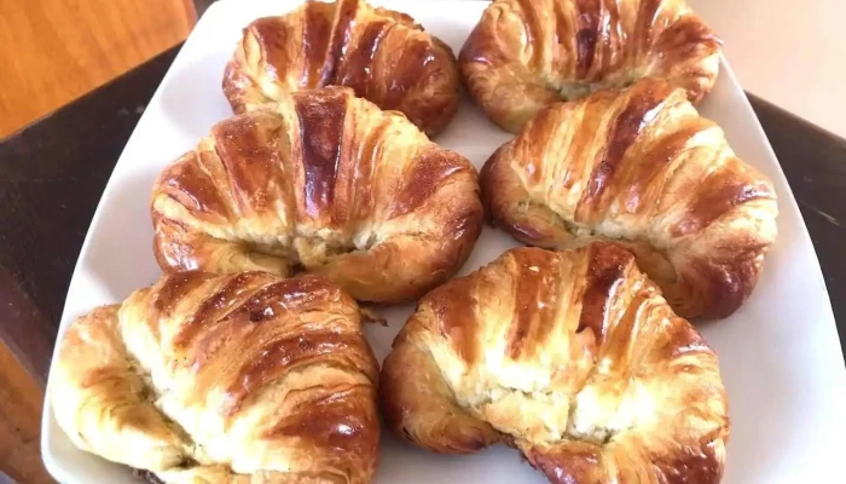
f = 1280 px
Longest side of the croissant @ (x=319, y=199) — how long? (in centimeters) ~12.0 centimetres
